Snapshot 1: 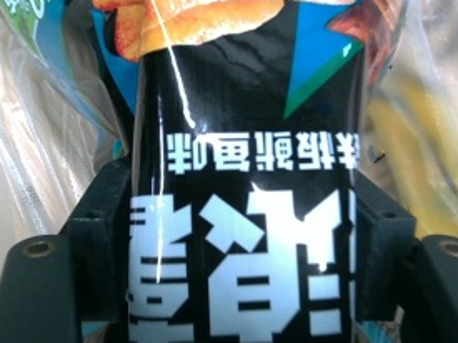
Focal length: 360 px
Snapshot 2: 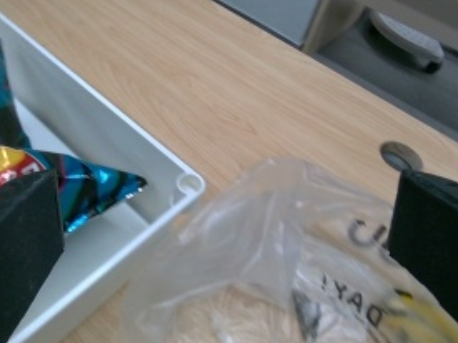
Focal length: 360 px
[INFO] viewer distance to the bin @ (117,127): 269 millimetres
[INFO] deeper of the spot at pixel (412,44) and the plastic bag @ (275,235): the spot at pixel (412,44)
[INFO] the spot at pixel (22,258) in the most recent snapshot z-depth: 71 millimetres
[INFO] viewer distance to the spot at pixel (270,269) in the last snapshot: 262 millimetres
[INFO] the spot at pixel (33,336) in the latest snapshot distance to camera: 173 millimetres
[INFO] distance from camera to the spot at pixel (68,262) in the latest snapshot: 262 millimetres
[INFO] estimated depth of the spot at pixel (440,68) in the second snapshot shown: 1741 millimetres
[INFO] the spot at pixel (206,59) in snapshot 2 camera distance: 455 millimetres
